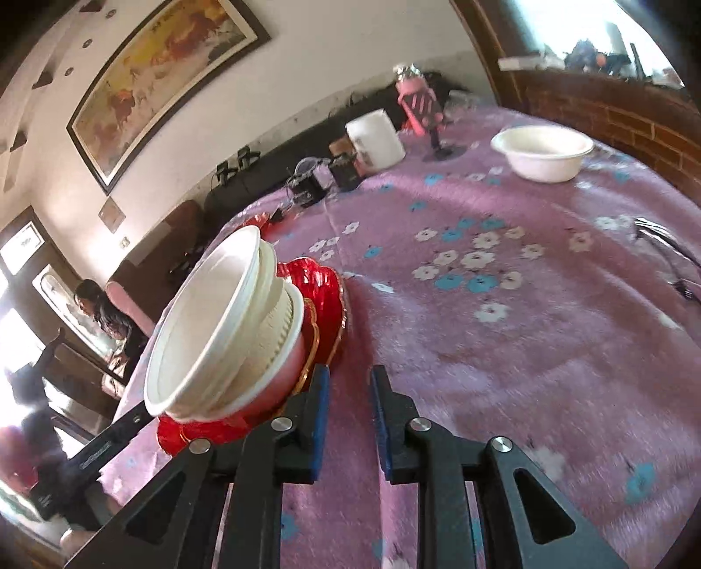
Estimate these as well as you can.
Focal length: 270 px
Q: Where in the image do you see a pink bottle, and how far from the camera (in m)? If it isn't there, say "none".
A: (417, 103), 0.35 m
